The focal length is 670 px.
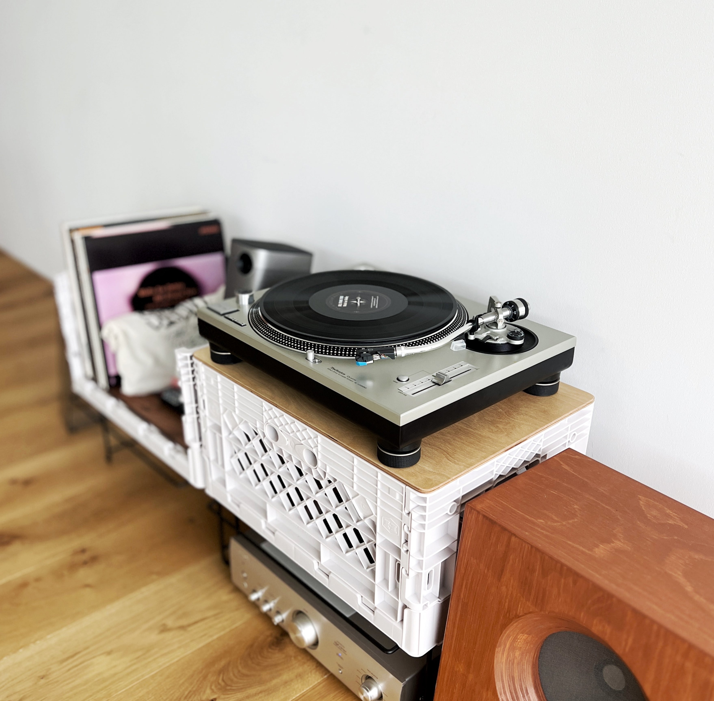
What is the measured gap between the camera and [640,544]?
30.5 inches

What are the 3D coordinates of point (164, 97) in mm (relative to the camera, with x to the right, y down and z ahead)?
(-527, -693, 1846)

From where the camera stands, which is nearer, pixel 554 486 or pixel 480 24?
pixel 554 486

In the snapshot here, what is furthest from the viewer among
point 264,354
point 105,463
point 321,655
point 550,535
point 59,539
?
point 105,463

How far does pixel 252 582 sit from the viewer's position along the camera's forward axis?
1279 mm

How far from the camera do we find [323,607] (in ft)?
3.65

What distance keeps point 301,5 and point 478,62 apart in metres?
0.47

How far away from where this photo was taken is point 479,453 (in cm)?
88

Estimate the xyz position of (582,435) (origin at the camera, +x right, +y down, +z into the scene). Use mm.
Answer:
(349, 131, 1041)

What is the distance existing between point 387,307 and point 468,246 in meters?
0.27

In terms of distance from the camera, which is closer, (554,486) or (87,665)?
(554,486)

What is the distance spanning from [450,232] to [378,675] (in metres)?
0.75

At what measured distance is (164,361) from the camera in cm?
159

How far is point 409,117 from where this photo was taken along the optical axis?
4.01ft

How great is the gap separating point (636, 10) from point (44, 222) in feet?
8.41

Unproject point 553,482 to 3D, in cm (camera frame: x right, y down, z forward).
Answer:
(26, 17, 88)

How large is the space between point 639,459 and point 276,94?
3.45 ft

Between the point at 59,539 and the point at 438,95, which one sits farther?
the point at 59,539

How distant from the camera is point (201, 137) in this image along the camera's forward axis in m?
1.76

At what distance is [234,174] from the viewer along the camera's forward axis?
1695 mm

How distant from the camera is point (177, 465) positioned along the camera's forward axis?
1438 mm

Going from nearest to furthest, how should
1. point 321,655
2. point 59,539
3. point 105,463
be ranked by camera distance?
point 321,655 < point 59,539 < point 105,463

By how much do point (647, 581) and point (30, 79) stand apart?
2634 mm
